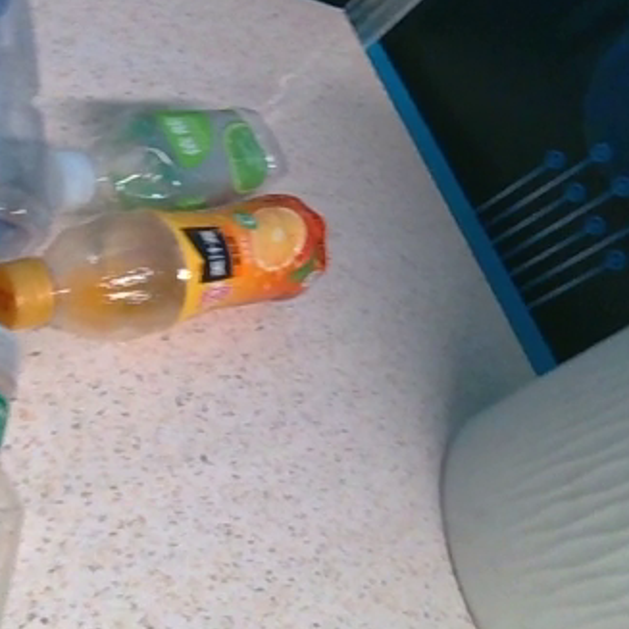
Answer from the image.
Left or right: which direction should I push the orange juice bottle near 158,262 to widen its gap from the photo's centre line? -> Left.
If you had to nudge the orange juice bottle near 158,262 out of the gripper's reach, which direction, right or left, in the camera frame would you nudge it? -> Left.
